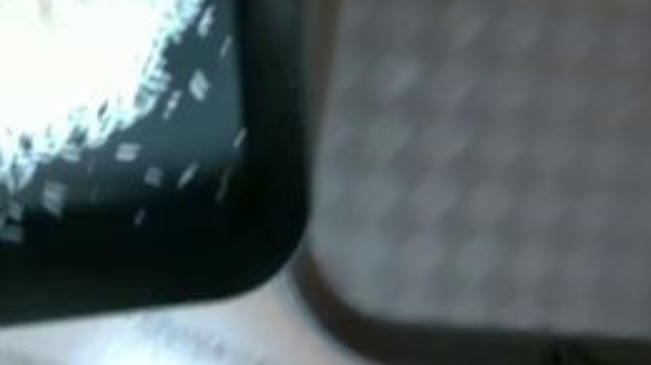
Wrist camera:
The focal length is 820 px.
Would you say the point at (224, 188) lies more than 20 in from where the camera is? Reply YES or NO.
NO
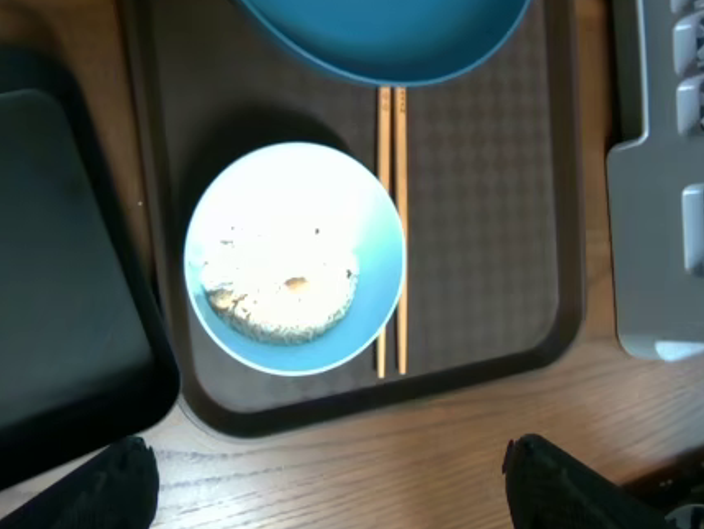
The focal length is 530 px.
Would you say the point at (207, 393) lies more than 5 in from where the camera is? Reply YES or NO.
YES
